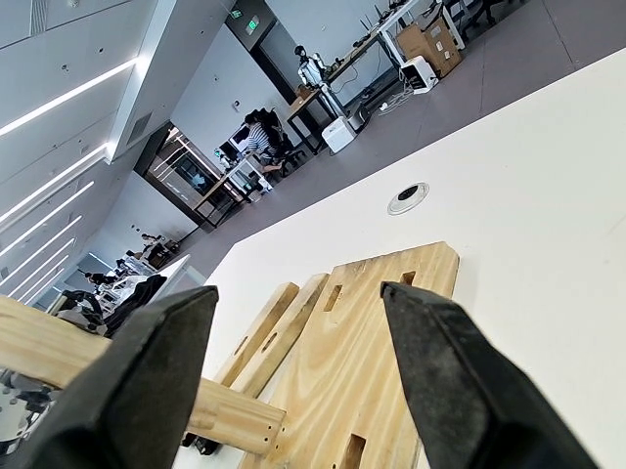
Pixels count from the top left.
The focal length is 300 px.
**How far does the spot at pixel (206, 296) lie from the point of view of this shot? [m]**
roughly 0.093 metres

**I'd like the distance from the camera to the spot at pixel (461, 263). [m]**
roughly 0.259 metres

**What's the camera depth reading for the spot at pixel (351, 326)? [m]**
roughly 0.265 metres

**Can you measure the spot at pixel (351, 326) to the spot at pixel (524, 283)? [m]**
roughly 0.134 metres

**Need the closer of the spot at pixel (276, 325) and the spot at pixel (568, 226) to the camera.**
the spot at pixel (568, 226)

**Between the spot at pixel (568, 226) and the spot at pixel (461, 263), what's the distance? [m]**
roughly 0.076 metres

